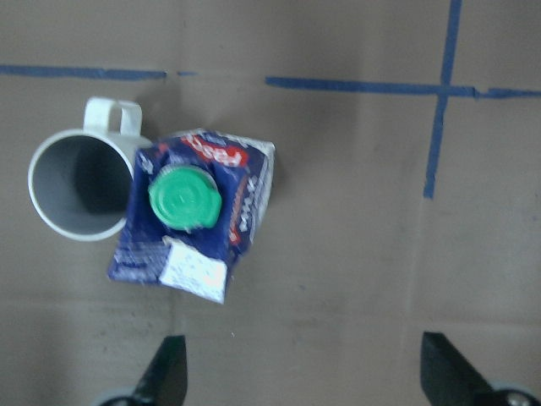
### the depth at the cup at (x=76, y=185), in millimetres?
Somewhere near 341 millimetres.

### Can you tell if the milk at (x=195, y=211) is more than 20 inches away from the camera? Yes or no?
no

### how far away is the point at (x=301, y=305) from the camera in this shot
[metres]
Somewhere near 0.437 metres.

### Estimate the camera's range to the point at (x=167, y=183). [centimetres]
Close to 22.5 centimetres.

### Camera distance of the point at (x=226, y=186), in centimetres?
Close to 23.3 centimetres.

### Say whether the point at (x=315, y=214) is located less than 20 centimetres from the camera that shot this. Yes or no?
no

